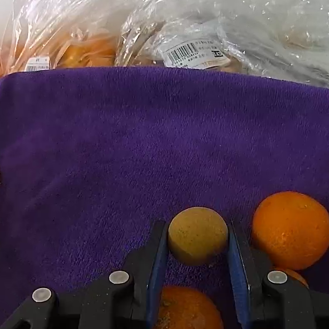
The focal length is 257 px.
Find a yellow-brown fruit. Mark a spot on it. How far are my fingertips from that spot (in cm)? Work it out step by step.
Where the fingertips would meet: at (200, 234), depth ≈ 12.9 cm
Yellow-brown fruit: at (198, 234), depth ≈ 10.4 cm
Forward = object depth - fingertip depth = 10.4 - 12.9 = -2.5 cm
Right of the fingertips ≈ -0.1 cm
Down from the fingertips ≈ -0.7 cm
Distance = sqrt(forward^2 + right^2 + down^2) = sqrt((-2.5)^2 + (-0.1)^2 + (-0.7)^2) = 2.6 cm
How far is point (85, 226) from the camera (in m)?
0.142
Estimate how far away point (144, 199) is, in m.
0.151
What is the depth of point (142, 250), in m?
0.092
